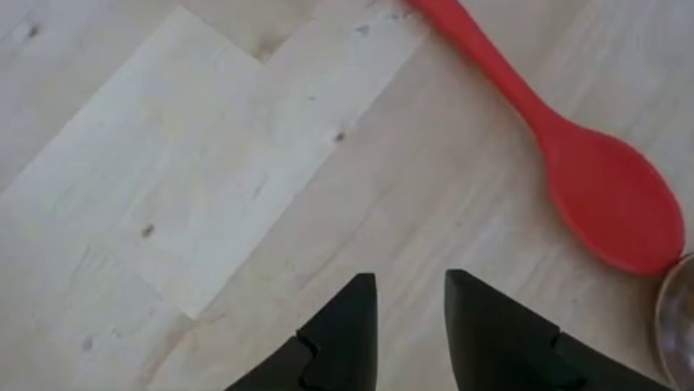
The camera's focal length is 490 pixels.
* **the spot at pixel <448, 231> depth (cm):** 19.4
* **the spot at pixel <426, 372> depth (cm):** 18.3
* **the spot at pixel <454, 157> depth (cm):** 20.0
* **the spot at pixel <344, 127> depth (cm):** 20.2
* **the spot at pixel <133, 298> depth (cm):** 18.7
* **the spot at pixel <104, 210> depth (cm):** 19.4
